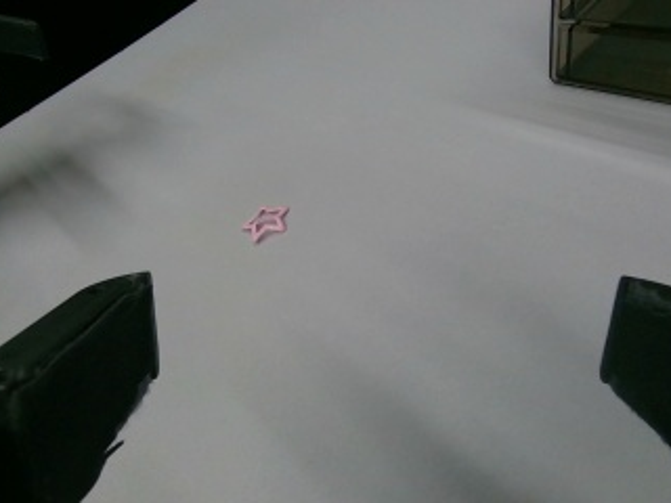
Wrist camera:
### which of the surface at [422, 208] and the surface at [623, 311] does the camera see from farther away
The surface at [422, 208].

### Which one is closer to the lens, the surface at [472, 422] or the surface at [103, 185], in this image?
The surface at [472, 422].

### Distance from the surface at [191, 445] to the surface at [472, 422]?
0.113 m.

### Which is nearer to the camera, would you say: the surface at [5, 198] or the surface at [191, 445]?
The surface at [191, 445].

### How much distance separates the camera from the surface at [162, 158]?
0.348 m.

